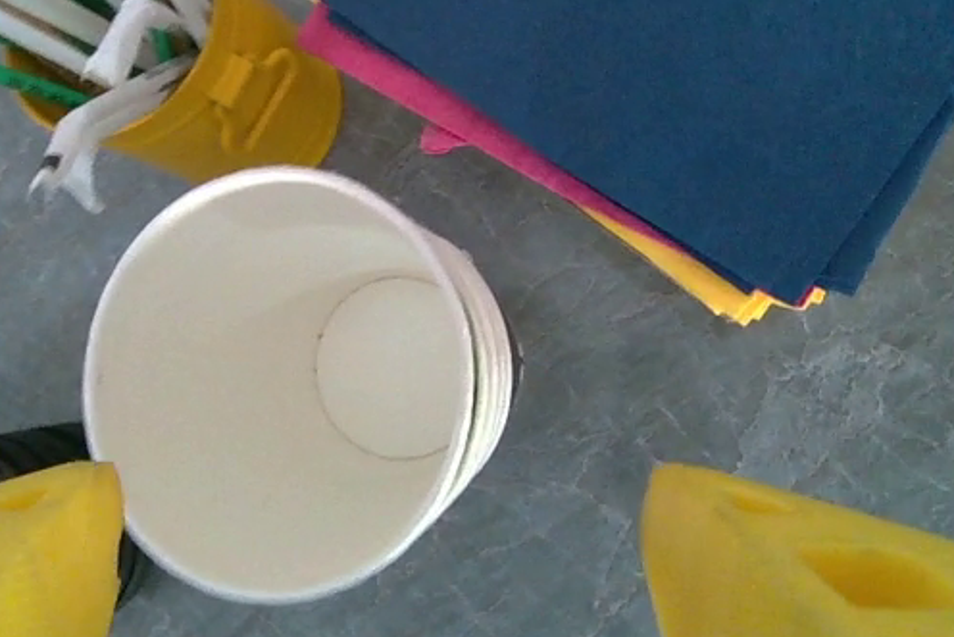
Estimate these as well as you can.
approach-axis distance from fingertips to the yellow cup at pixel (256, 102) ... 8.4 in
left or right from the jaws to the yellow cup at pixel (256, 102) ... left
